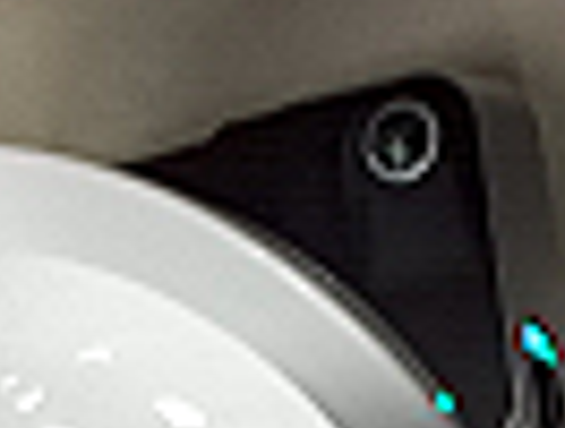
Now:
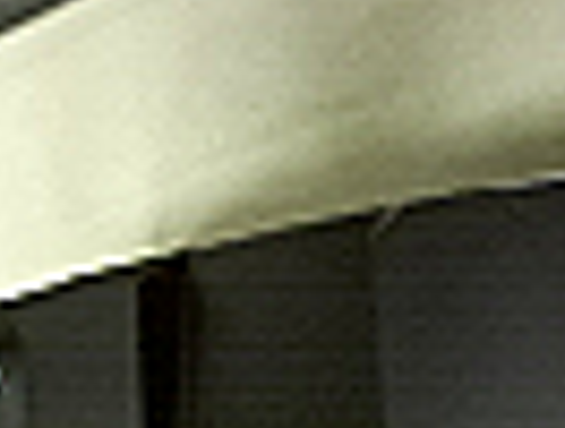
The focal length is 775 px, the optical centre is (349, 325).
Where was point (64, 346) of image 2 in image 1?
out of view
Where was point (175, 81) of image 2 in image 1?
[64, 47]
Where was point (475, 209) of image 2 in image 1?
[266, 116]
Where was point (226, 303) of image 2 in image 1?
hidden
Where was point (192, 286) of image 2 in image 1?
hidden
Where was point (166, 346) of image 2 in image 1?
hidden
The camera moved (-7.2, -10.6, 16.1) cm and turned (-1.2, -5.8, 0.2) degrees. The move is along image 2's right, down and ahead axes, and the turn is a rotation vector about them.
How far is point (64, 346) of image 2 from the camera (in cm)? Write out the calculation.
Same point in image 1: out of view, so can't triangulate
Estimated depth ≈ 59.1 cm
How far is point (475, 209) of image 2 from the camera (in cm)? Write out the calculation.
Same point in image 1: (266, 116)
Lens distortion: small
Corrected for the turn = (266, 116) rotated by (1.2, 5.8, -0.2) degrees = (344, 100)
Disparity in x = 344 - 475 = -131 px
Pixels from centre = 344 - 349 = -5 px
Depth = (focal length × move right - pixels from centre × move ahead) / disparity = (775 × (-7.2) - (-5) × 16.1) / (-131) = (-5580 - (-80.5)) / (-131) = -5499.5 / (-131) = 42.0 cm
